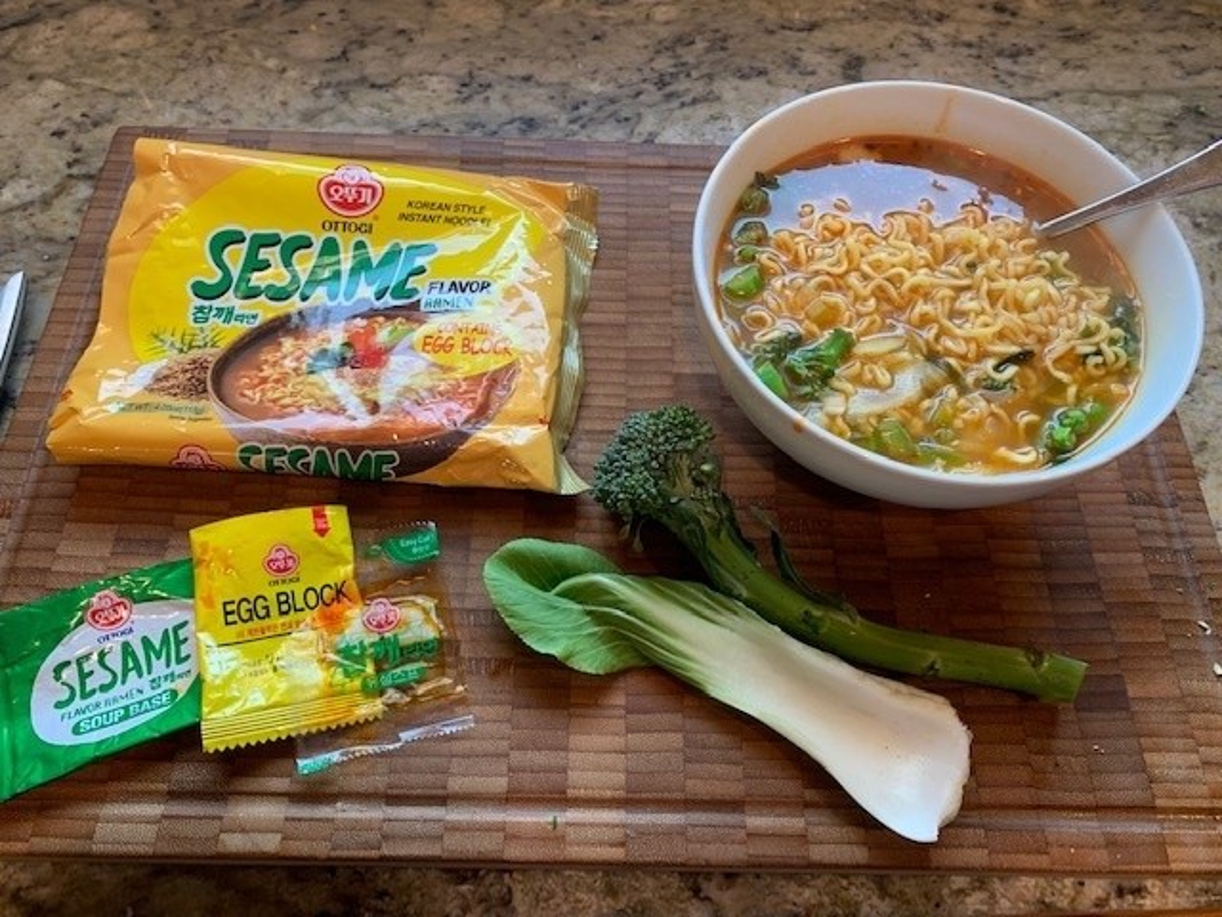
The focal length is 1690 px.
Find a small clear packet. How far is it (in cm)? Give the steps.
Position in the image: (398, 652)
Endpoints: (379, 753), (422, 522)
Size in pixels = sqrt((422 - 379)^2 + (753 - 522)^2) = 235 px
Actual size: about 7.6 cm
Distance from the camera = focal length * actual size / size in pixels = 1690 * 7.6 / 235 = 54.7 cm
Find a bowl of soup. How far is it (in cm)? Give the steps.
Position in the image: (940, 295)
Endpoints: (695, 214), (1192, 375)
Size in pixels = sqrt((1192 - 695)^2 + (375 - 214)^2) = 522 px
Actual size: about 18.3 cm
Distance from the camera = focal length * actual size / size in pixels = 1690 * 18.3 / 522 = 59.2 cm
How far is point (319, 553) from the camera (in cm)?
55.7
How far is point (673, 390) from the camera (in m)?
0.608
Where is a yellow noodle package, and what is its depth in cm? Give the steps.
Position in the image: (335, 321)
Endpoints: (98, 321), (579, 318)
Size in pixels = sqrt((579 - 98)^2 + (321 - 318)^2) = 481 px
Actual size: about 17.2 cm
Distance from the camera = focal length * actual size / size in pixels = 1690 * 17.2 / 481 = 60.4 cm
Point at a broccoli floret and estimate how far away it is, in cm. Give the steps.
Position in the image: (711, 532)
Endpoints: (600, 455), (1070, 700)
Size in pixels = sqrt((1070 - 600)^2 + (700 - 455)^2) = 530 px
Actual size: about 17.4 cm
Distance from the camera = focal length * actual size / size in pixels = 1690 * 17.4 / 530 = 55.5 cm
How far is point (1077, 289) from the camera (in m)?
0.599
